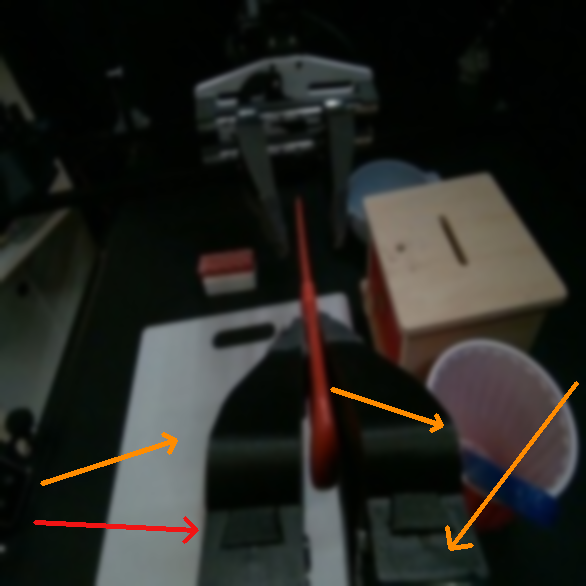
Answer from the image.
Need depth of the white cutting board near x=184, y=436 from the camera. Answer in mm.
390 mm
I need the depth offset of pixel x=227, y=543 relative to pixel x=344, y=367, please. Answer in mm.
-29 mm
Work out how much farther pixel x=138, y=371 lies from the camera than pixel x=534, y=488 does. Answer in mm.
251 mm
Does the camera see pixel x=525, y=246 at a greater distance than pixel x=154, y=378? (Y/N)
N
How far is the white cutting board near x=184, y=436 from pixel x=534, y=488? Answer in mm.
322 mm
